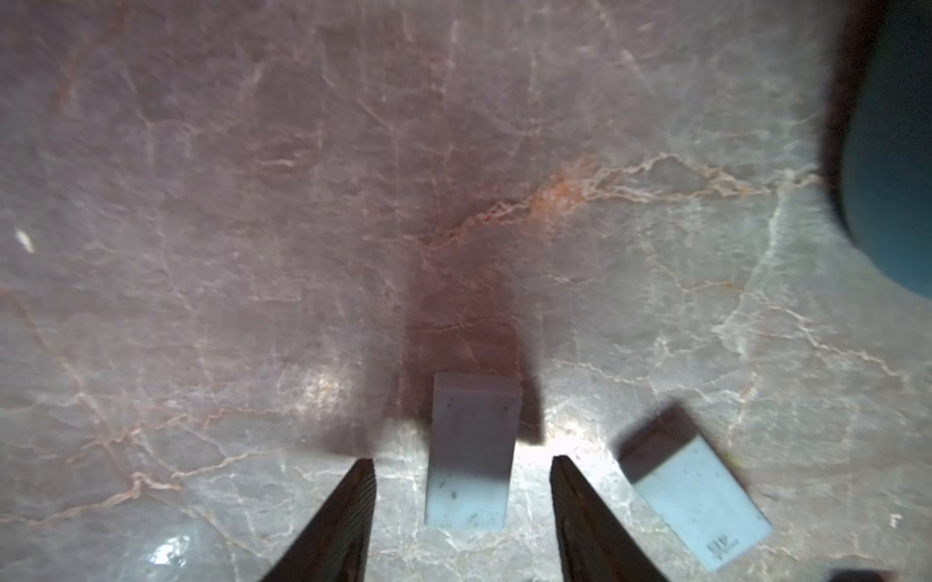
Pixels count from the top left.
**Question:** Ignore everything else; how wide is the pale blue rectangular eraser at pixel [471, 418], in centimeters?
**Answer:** 2.4 centimeters.

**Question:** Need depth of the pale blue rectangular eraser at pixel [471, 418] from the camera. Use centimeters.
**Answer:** 9.1 centimeters.

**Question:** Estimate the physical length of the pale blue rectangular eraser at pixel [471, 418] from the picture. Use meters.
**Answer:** 0.047 meters.

